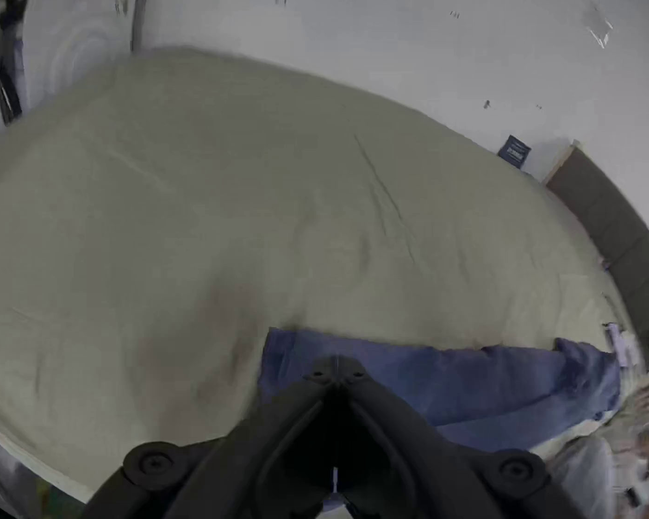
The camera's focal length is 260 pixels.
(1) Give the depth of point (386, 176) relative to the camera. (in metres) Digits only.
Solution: 0.439
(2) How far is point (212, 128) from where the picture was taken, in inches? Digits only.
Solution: 14.8
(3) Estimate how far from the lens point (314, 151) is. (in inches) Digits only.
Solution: 16.4
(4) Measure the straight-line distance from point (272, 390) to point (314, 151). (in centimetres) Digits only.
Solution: 36.6
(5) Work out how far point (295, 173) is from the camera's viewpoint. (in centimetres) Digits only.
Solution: 36.1
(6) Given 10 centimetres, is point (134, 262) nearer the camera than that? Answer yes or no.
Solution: no
